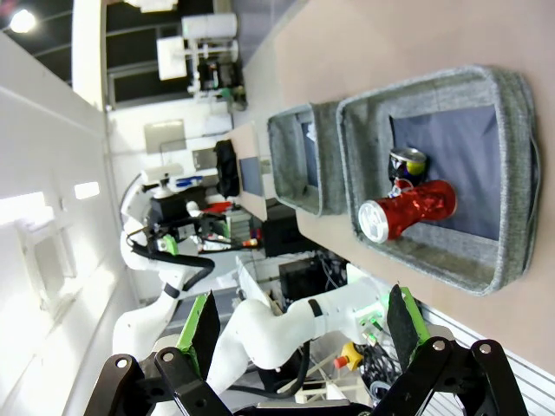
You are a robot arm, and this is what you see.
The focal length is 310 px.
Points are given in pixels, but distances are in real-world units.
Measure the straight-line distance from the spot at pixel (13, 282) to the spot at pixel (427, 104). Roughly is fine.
roughly 2.5 meters
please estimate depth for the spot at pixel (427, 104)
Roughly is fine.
roughly 0.4 meters
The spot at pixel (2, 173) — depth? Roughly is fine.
roughly 1.7 meters
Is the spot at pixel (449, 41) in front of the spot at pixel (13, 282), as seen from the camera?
yes
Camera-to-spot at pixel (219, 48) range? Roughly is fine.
roughly 4.2 meters
